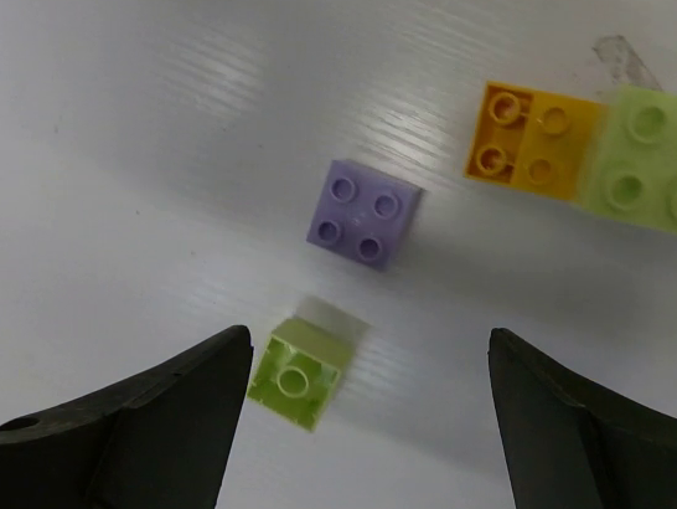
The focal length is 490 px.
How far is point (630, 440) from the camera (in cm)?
6.6
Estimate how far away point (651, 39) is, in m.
0.158
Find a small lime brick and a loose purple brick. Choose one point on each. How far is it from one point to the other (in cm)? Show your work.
Small lime brick: pixel (298, 376), depth ≈ 19.1 cm
Loose purple brick: pixel (365, 212), depth ≈ 17.0 cm
Offset across the image ≈ 6.7 cm
Depth offset = 19.1 − 17.0 = 2.1 cm
Distance = √(offset across the image² + depth offset²) = √(6.7² + 2.1²) = 7.0 cm
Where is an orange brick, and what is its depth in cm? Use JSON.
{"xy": [531, 135], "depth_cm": 15.5}
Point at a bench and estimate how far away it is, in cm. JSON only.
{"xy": [103, 118], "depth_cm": 19.9}
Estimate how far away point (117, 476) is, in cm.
7.8
